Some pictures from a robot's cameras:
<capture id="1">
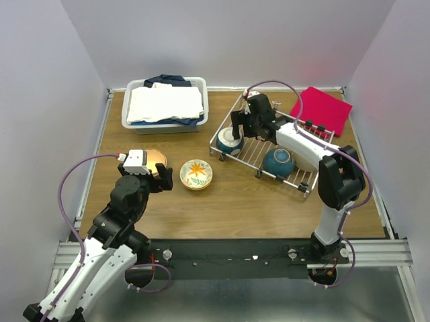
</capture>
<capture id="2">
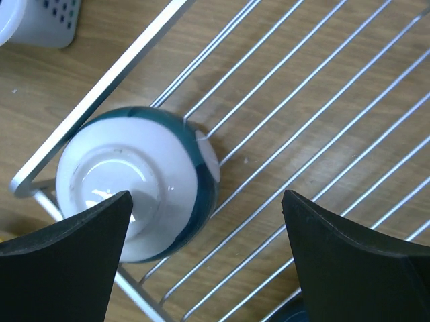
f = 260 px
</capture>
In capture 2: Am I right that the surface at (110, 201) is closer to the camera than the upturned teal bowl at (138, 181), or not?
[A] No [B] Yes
B
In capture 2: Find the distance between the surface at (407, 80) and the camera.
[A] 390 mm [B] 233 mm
B
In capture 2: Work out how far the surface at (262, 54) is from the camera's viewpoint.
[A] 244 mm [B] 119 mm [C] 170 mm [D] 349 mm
A
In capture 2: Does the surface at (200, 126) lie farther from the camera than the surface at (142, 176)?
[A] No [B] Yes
B
